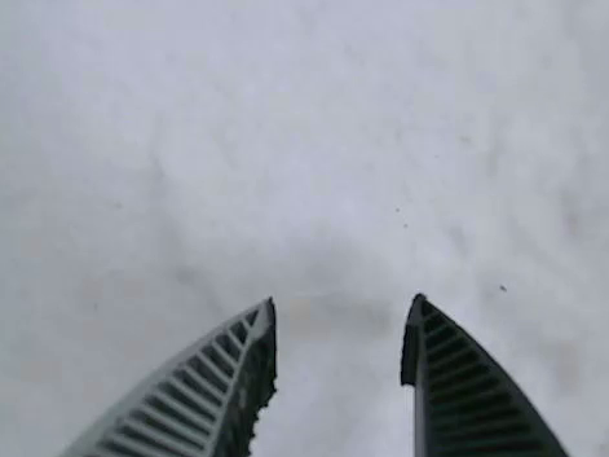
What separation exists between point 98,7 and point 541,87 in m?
0.110

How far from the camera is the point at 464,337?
4.39 inches

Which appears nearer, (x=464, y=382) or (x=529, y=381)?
(x=464, y=382)

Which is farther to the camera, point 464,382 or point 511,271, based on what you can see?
point 511,271

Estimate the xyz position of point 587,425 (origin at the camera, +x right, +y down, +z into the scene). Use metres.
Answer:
(0.066, 0.046, 0.137)

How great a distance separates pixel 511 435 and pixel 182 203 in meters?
0.091

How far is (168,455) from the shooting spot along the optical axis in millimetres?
85

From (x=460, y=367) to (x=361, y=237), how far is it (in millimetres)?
45

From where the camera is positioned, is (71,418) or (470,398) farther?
(71,418)

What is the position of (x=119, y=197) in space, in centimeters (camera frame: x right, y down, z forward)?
(-4.7, -0.8, 14.8)

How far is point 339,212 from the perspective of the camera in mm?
142

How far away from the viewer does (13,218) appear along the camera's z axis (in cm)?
15.1

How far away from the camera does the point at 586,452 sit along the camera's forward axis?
0.137 metres

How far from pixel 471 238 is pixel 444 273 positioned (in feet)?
0.034

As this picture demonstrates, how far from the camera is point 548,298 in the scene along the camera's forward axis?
0.449 feet

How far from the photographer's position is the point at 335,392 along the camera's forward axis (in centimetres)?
14.3

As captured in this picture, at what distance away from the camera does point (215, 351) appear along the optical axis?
107mm

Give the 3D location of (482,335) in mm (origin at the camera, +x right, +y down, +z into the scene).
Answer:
(42, 25, 139)

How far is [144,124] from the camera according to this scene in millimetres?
147

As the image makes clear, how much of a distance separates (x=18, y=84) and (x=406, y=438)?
13.1 centimetres

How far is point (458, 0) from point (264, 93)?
51 mm
